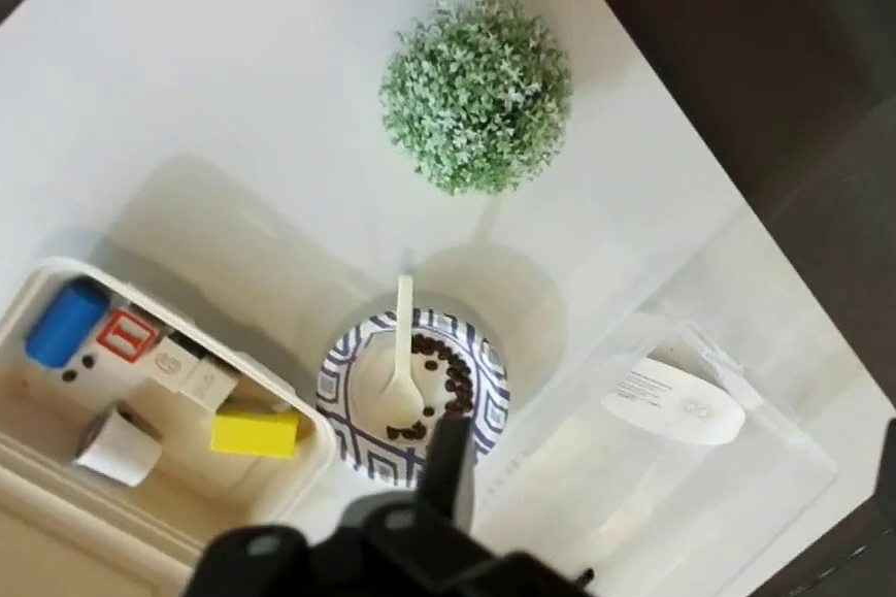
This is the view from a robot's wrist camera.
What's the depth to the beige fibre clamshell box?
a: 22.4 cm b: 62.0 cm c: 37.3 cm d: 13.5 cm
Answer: b
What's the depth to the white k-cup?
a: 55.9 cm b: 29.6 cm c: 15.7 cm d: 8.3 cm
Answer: a
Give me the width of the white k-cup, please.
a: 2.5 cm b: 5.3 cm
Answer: b
